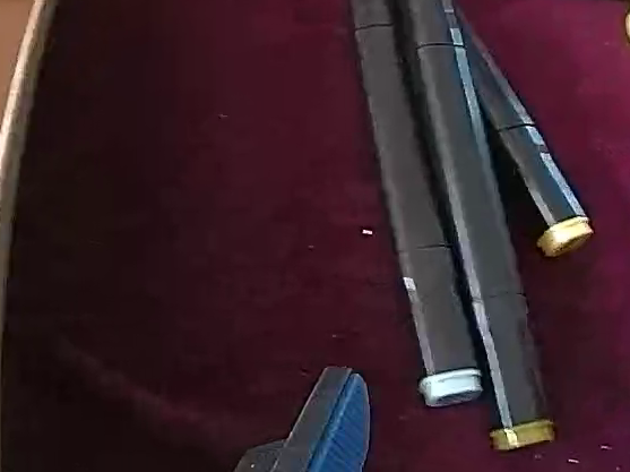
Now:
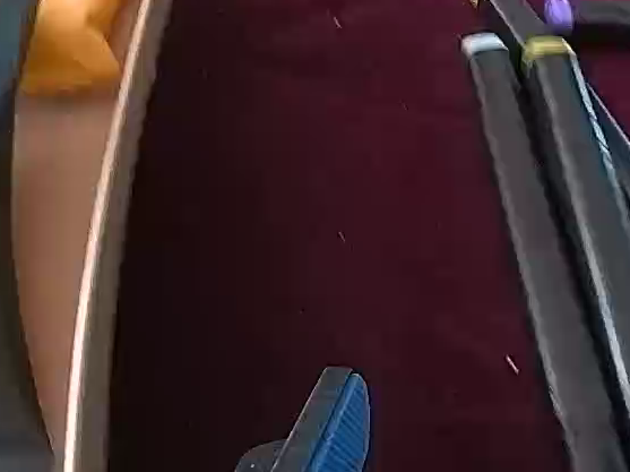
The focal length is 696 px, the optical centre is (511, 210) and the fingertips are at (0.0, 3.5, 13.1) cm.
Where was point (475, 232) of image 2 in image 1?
[338, 118]
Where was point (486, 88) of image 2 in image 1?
out of view
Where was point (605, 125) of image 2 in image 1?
[465, 38]
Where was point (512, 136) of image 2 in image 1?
[380, 40]
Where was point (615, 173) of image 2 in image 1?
[470, 80]
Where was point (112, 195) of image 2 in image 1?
[28, 66]
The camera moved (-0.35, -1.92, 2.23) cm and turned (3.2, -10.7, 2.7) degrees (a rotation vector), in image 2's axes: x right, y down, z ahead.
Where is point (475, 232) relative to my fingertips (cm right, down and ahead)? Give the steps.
Match in image 1: (338, 118)
Lens distortion: small
Without the rotation = (338, 118) rotated by (-3.2, 10.7, -2.7) degrees = (469, 164)
Shift in y = 164 - 232 = -68 px
Pixels from centre = 164 - 210 = -46 px
Depth = (focal length * move down - pixels from centre * move ahead) / shift = (696 * (-1.92) - (-46) * 2.23) / (-68) = (-1336.32 - (-102.58)) / (-68) = -1233.74 / (-68) = 18.1 cm
Right of the camera = (x - centre x) * depth / focal length = (475 - 511) * 18.1 / 696 = -0.9 cm
Down from the camera = (y - centre y) * depth / focal length = (232 - 210) * 18.1 / 696 = 0.6 cm
Offset = (right, down, depth) - fingertips = (-0.9, 0.6, 18.1) - (0.0, 3.5, 13.1) = (-0.9, -2.9, 5.0) cm
Would the fingertips close on that exact spot? no
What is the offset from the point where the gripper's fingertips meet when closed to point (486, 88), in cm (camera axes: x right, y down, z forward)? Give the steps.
Match in image 1: out of view, so can't triangulate
Depth ~ 19.0 cm
Right of the camera = (x - centre x) * depth / focal length = (486 - 511) * 19.0 / 696 = -0.7 cm
Down from the camera = (y - centre y) * depth / focal length = (88 - 210) * 19.0 / 696 = -3.3 cm
Offset = (right, down, depth) - fingertips = (-0.7, -3.3, 19.0) - (0.0, 3.5, 13.1) = (-0.7, -6.8, 5.9) cm
Would the fingertips close on that exact spot? no
